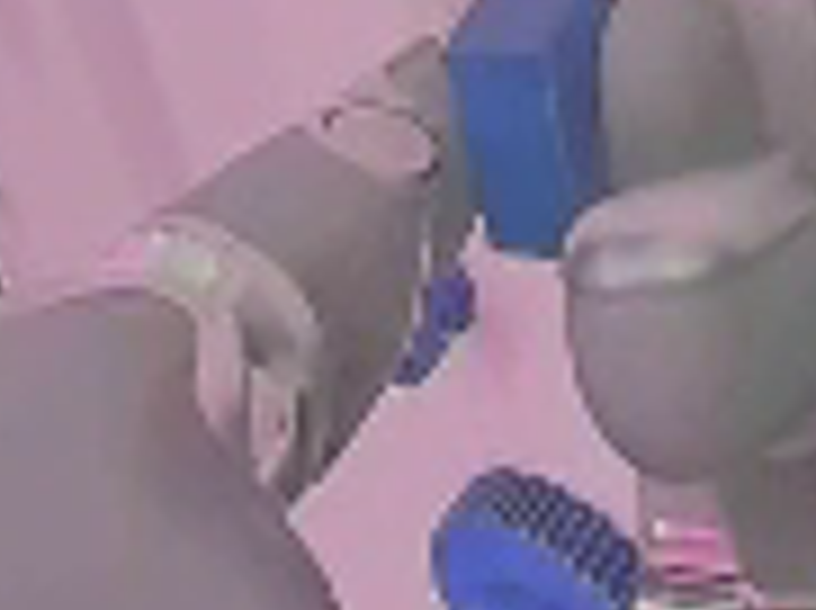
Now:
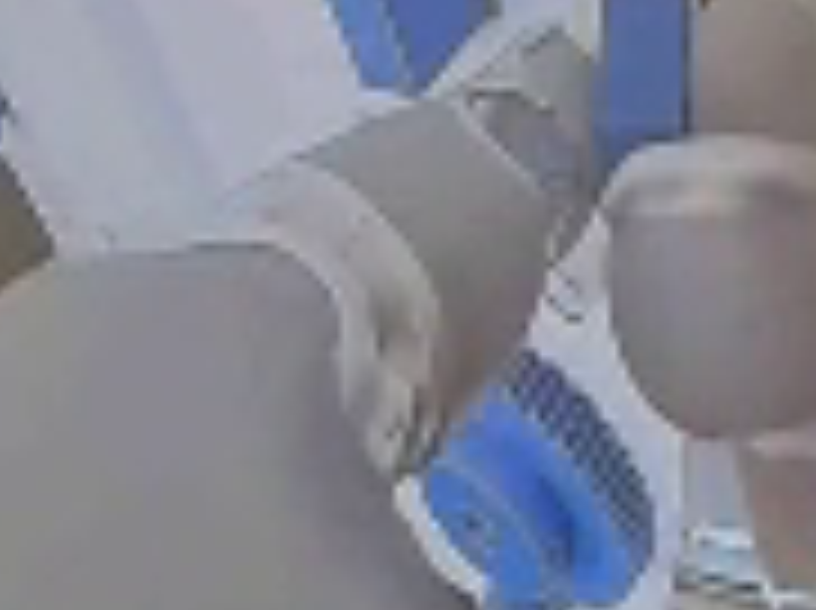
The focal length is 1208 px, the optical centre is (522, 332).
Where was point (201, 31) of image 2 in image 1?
[238, 124]
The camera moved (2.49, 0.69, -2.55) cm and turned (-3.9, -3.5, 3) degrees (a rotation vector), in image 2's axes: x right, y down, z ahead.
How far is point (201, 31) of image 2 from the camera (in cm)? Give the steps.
Same point in image 1: (238, 124)
Lens distortion: too large to triangulate
Depth ≈ 23.4 cm
